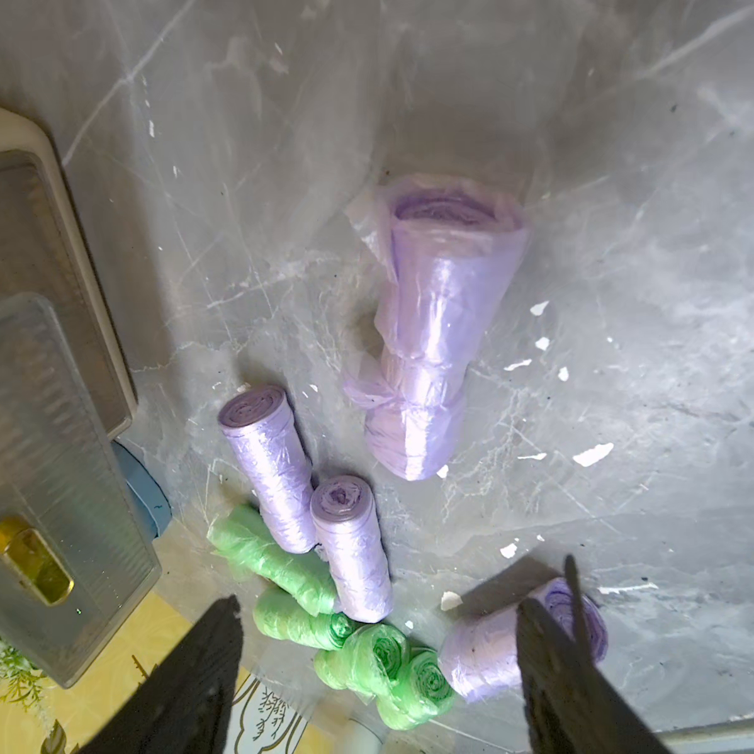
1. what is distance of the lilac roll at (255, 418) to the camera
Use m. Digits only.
0.222
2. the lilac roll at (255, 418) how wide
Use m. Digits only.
0.034
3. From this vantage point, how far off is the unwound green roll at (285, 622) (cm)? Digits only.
36.5
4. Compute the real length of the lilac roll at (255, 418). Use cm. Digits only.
10.3
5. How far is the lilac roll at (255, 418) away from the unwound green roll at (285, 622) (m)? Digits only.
0.228
